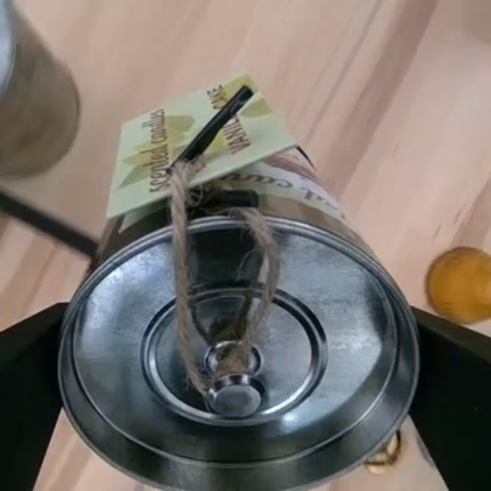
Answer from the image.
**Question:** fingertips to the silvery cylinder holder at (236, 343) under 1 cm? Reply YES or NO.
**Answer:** NO

